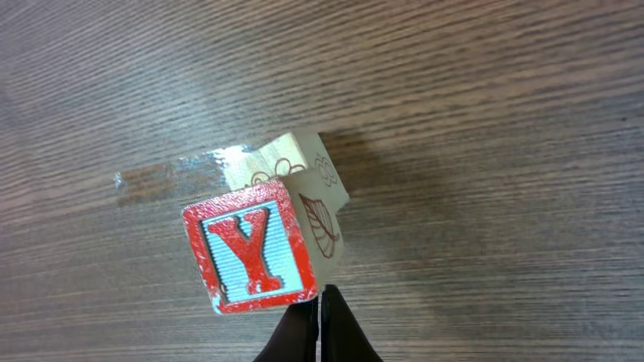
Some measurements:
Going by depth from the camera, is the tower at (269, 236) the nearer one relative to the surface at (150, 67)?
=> Yes
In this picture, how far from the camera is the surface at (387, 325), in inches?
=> The surface at (387, 325) sits about 5.3 in away.
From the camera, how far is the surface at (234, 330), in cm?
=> 15.7 cm from the camera.
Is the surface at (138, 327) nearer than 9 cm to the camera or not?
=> No
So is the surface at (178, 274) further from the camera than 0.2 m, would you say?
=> No
